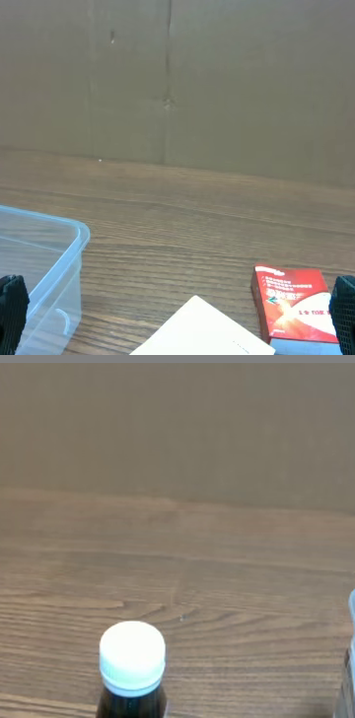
The camera's distance to the spot at pixel (99,621) comes out to 37.5 cm.
Going straight from the cardboard wall @ (199,405) to the spot at pixel (188,623) covers 29.5 cm.
Seen from the camera, the cardboard wall @ (199,405) lies at a depth of 55.1 cm.
When the spot at pixel (353,524) and the spot at pixel (188,623) are compared by camera distance, the farther is the spot at pixel (353,524).
Comparing the spot at pixel (280,471) with the spot at pixel (326,621), the nearer to the camera is the spot at pixel (326,621).
Between the spot at pixel (121,534) and the spot at pixel (99,621), the distance is 16.3 cm.
Relative to the camera, the spot at pixel (20,547) sits at a depth of 47.6 cm.
